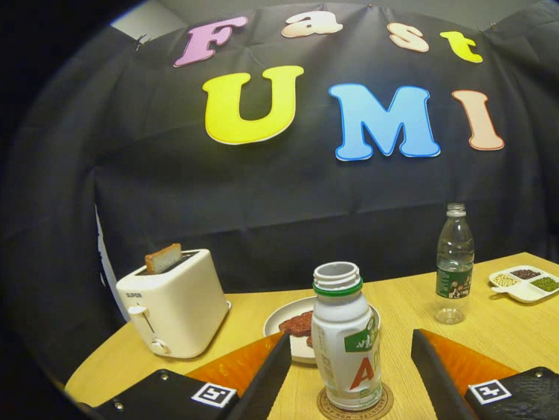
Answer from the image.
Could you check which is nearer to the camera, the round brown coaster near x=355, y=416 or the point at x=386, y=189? round brown coaster near x=355, y=416
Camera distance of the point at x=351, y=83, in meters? 0.647
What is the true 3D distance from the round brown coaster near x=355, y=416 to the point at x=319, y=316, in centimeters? 16.1
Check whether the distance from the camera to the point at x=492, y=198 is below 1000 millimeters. Yes
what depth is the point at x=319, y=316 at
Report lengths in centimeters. 15.1
